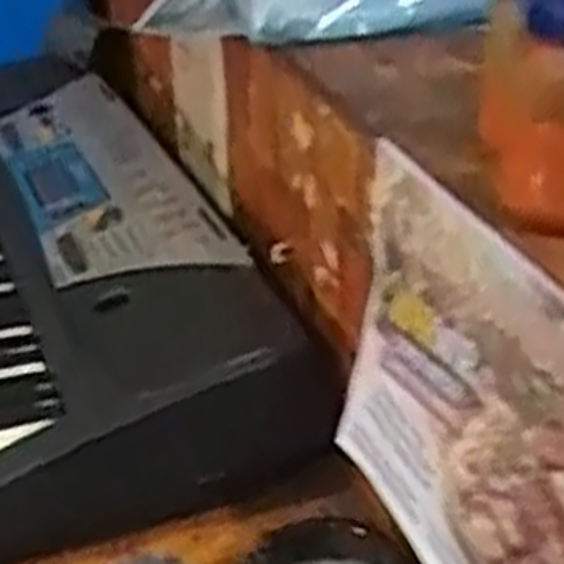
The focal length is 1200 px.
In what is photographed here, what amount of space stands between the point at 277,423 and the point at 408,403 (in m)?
0.157

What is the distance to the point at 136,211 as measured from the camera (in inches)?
43.56

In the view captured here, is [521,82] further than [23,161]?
No

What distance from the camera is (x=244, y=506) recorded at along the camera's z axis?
891 millimetres

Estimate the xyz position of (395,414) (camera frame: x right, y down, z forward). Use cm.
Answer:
(7.1, 8.4, 75.4)

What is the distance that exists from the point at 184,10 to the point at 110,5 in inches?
20.48

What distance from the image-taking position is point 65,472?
2.722 feet

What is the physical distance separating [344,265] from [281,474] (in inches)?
6.54

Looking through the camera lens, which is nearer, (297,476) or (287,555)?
(287,555)

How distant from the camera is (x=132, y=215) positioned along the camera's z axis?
3.630ft

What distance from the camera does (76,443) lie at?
0.835 meters

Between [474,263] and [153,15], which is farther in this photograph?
[153,15]

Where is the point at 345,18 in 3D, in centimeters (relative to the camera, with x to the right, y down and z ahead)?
(4.7, -19.5, 92.6)

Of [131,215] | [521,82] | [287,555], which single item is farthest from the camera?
[131,215]

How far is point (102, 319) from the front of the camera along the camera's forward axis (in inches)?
39.50

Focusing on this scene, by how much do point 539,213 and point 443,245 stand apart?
0.064 metres

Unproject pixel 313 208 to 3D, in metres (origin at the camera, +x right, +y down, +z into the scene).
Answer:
(0.023, -0.053, 0.898)

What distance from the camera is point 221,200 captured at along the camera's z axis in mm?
1213

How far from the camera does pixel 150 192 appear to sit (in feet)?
3.589

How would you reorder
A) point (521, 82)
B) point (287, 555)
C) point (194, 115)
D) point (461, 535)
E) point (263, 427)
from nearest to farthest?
point (521, 82)
point (461, 535)
point (287, 555)
point (263, 427)
point (194, 115)

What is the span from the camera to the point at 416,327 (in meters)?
0.724

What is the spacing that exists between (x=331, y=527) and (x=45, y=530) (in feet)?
0.720

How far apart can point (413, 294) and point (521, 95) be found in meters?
0.160
